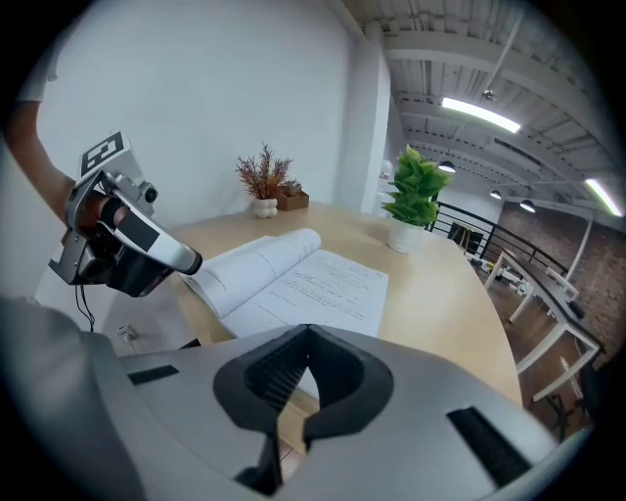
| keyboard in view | no |
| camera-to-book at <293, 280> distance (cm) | 25.0 |
